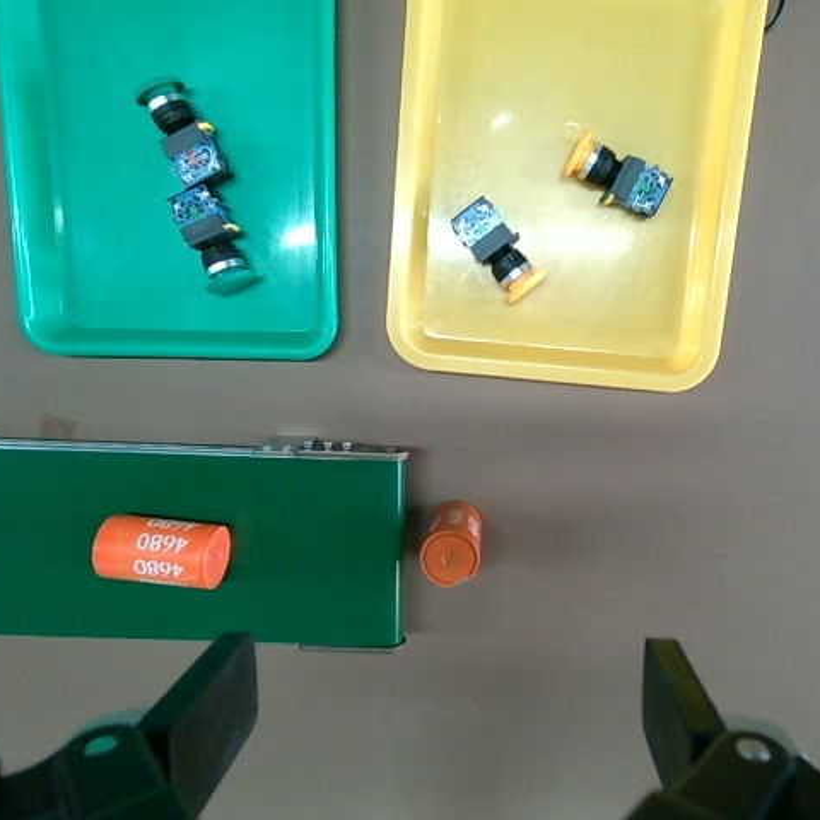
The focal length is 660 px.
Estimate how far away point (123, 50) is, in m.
0.51
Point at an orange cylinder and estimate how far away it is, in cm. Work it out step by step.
Pixel: (137, 547)
Opposite edges: (94, 544), (229, 558)
Apparent size = sqrt((229 - 94)^2 + (558 - 544)^2) = 136 px
Actual size: about 9.5 cm
Distance from the camera = focal length * actual size / apparent size = 660 * 9.5 / 136 = 46.1 cm
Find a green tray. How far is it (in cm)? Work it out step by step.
Pixel: (110, 277)
Opposite edges: (7, 180), (334, 177)
Apparent size = sqrt((334 - 7)^2 + (180 - 177)^2) = 327 px
Actual size: about 25.2 cm
Distance from the camera = focal length * actual size / apparent size = 660 * 25.2 / 327 = 50.9 cm
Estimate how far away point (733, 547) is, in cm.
57.9
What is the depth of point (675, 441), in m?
0.56
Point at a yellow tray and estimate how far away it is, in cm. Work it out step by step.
Pixel: (504, 81)
Opposite edges: (397, 171), (739, 197)
Apparent size = sqrt((739 - 397)^2 + (197 - 171)^2) = 343 px
Actual size: about 26.4 cm
Distance from the camera = focal length * actual size / apparent size = 660 * 26.4 / 343 = 50.8 cm
